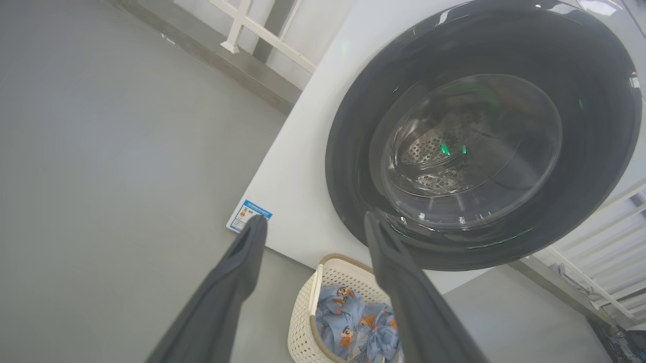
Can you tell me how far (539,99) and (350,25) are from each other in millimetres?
299

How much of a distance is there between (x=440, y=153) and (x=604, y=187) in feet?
0.838

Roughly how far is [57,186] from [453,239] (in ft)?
2.537

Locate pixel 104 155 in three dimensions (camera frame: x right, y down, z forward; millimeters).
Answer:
(-488, -47, 559)

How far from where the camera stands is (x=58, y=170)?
1.578ft

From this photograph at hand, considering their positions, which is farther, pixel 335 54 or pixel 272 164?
pixel 272 164

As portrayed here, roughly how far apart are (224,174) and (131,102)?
1.097 feet

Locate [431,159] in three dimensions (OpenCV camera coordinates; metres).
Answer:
(0.212, -0.031, 0.487)

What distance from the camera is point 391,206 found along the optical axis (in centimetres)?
49.3

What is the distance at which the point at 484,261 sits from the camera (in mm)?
505

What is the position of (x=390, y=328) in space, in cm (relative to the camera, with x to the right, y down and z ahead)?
(14.9, 32.6, 53.4)

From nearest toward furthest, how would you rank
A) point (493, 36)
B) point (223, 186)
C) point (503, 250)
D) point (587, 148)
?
point (493, 36)
point (587, 148)
point (503, 250)
point (223, 186)

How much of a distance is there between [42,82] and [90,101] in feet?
0.350

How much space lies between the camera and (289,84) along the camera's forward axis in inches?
42.81

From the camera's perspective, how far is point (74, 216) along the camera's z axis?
0.446m

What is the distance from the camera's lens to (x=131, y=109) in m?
0.692

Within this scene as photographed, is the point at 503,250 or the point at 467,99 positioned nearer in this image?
the point at 467,99

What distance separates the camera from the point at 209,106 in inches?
35.08

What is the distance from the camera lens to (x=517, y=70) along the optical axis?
0.338 m

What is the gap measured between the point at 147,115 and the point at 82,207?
13.49 inches

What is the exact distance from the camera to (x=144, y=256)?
1.539 feet

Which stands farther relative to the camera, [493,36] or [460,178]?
[460,178]

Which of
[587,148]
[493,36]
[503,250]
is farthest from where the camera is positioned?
[503,250]
